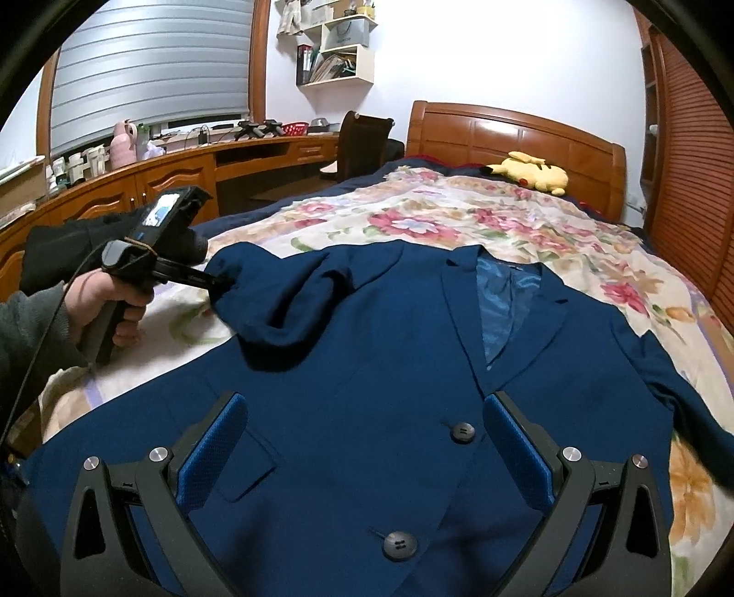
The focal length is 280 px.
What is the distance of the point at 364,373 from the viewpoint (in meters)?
0.226

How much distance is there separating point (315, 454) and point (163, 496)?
131 mm

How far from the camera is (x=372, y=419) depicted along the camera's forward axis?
7.43 inches

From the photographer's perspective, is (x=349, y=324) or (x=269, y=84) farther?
(x=269, y=84)

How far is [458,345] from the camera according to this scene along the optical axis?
0.256 m

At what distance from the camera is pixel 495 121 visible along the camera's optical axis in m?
1.334

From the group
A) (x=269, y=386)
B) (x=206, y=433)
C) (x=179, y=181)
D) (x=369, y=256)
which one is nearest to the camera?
(x=206, y=433)

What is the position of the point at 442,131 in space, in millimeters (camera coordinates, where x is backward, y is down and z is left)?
(-1494, -1089, -441)

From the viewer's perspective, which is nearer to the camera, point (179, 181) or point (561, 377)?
point (561, 377)

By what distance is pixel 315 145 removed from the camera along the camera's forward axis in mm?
1384

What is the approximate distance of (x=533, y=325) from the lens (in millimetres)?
286

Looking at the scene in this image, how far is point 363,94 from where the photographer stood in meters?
1.583

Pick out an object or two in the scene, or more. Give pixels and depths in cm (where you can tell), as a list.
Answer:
- floral bedspread (413, 220): 61.3 cm
- chair (363, 146): 120.2 cm
- slatted wooden wardrobe (688, 160)
- yellow plush toy (532, 171): 125.7 cm
- dark blue suit jacket (376, 358): 24.0 cm
- wooden headboard (505, 128): 132.4 cm

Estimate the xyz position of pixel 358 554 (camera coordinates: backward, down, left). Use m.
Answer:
(-0.108, 0.129, 0.007)

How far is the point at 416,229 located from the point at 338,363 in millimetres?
397

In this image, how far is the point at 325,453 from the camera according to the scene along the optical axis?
16.4 cm

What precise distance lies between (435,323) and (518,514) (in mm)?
195

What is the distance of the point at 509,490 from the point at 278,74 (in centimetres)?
236.1
